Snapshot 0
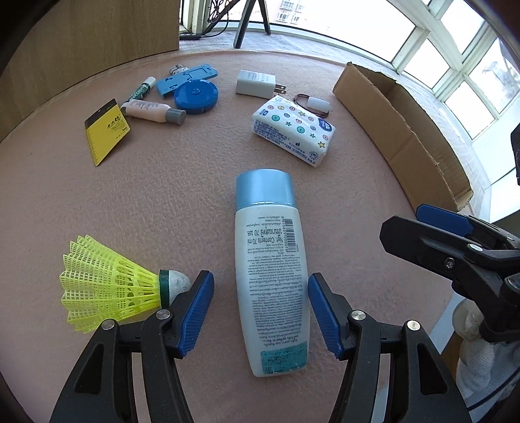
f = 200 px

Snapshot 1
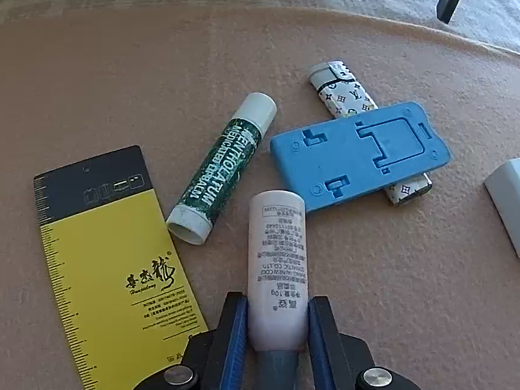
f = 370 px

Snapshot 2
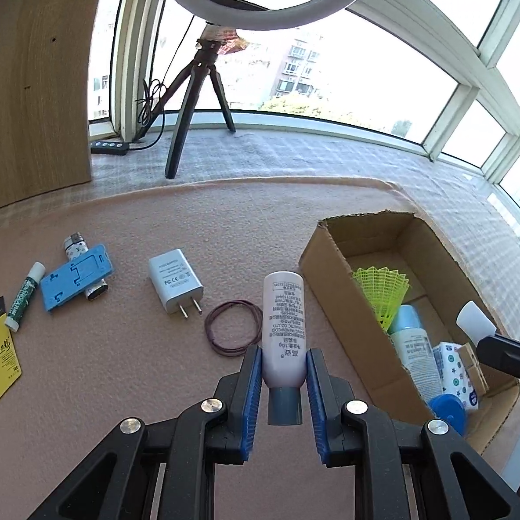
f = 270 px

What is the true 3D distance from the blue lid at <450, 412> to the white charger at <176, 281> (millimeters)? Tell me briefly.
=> roughly 257 millimeters
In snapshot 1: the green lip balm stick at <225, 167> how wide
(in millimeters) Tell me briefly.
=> That'd be about 15 millimeters.
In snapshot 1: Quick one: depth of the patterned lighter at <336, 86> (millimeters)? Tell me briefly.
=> The depth is 175 millimeters.
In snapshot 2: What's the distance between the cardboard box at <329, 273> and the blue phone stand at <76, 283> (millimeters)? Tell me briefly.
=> Estimated: 229 millimeters.
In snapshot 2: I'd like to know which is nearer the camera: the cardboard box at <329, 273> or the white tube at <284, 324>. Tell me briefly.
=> The white tube.
